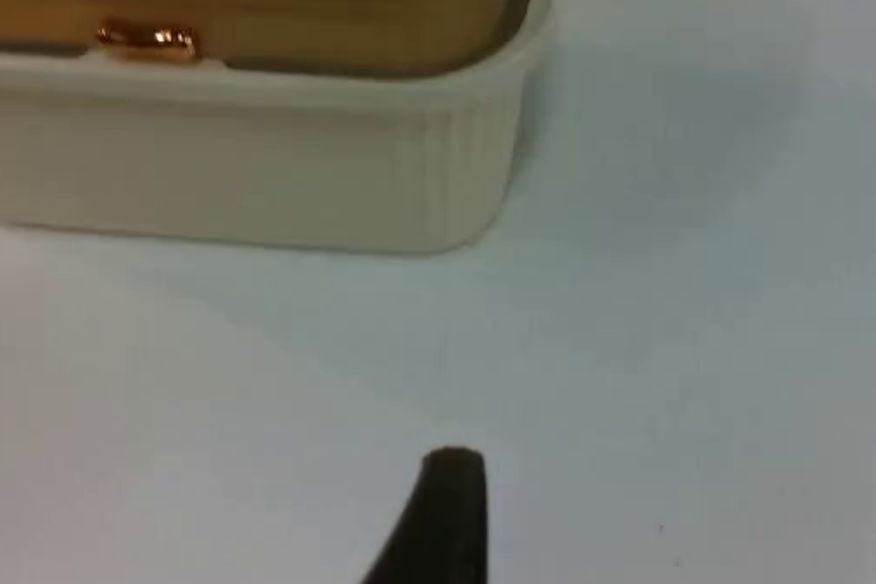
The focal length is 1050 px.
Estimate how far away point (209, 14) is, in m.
0.43
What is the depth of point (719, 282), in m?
0.55
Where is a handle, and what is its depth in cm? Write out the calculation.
Location: (149, 40)
Edge pixels: (95, 36), (197, 47)
Span in the image = √((197 - 95)² + (47 - 36)²) = 103 px
Physical span ≈ 4.1 cm
Distance = focal length × physical span / span in the image = 1050 × 4.1 / 103 = 41.8 cm
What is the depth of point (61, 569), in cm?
44.1
